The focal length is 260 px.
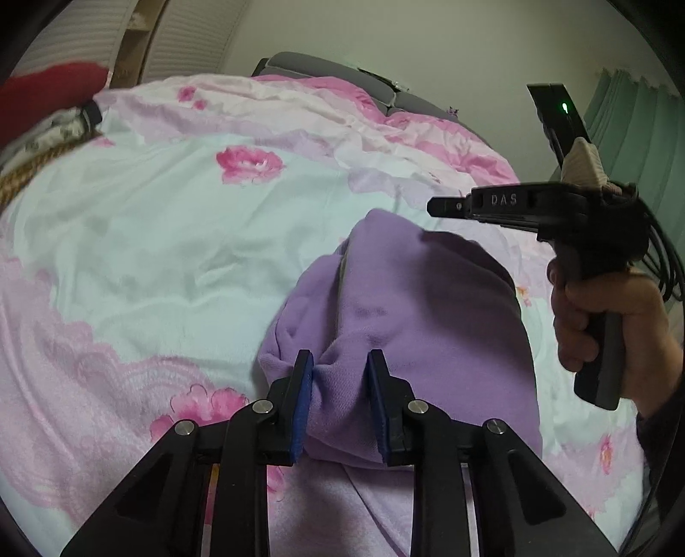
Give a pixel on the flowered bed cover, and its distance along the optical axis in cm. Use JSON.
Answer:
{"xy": [163, 223], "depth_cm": 15.6}

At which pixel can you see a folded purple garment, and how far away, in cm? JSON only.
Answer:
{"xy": [420, 309], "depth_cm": 15.2}

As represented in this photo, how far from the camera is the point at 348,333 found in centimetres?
12.7

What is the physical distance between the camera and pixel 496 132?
5.168 feet

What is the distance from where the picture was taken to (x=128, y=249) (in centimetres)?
13.7

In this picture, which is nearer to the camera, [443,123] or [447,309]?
[447,309]

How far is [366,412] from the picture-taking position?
104mm

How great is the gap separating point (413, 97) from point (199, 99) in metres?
1.665

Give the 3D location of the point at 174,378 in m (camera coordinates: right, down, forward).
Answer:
(-0.089, 0.047, 0.117)

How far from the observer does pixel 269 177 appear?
0.219 metres

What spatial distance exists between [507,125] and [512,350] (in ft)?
7.654

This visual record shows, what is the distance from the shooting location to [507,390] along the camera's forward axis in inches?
4.93

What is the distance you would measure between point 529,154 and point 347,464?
100.72 inches

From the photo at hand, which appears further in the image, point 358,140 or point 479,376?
point 358,140

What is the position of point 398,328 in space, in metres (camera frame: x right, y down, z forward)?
(0.033, 0.020, 0.139)

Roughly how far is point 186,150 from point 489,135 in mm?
2279

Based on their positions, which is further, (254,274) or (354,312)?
(254,274)

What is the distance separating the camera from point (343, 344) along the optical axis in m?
0.121

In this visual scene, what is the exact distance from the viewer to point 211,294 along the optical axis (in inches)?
6.12
